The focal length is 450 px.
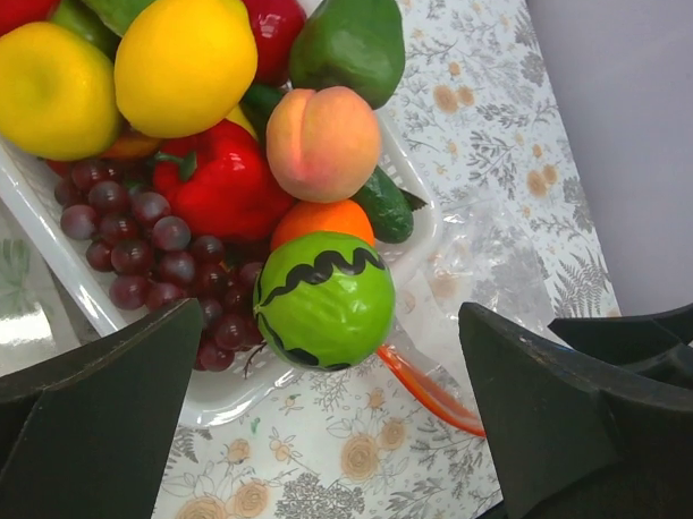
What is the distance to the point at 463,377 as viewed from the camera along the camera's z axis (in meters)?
0.490

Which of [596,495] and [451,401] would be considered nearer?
[596,495]

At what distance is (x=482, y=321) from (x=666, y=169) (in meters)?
0.659

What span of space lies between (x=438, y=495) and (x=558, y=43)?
0.698 meters

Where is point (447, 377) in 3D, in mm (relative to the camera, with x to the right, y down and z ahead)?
(108, 127, 479)

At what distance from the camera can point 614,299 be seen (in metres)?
0.671

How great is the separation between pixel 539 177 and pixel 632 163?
0.496 feet

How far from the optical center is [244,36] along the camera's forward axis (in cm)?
24.0

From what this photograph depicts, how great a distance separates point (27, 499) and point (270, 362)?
21.8 cm

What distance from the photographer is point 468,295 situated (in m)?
0.520

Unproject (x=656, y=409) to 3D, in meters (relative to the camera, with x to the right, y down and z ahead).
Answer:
(0.042, 0.021, 0.062)

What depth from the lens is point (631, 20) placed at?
0.639 metres

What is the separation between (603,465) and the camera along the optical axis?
73mm

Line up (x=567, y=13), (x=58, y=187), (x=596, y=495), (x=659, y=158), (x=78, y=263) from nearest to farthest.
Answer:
(x=596, y=495)
(x=78, y=263)
(x=58, y=187)
(x=659, y=158)
(x=567, y=13)

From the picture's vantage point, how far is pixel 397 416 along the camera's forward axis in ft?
1.437

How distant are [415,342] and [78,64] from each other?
0.372m

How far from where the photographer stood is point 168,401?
0.401 ft

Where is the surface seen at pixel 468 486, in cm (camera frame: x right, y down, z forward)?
(12.8, 23.8, 46.5)

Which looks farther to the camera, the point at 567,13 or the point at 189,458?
the point at 567,13

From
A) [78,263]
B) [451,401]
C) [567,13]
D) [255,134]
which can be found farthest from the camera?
[567,13]

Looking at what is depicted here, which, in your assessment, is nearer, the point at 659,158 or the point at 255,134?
the point at 255,134

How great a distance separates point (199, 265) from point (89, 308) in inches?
2.53

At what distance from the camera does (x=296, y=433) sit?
38.3 centimetres
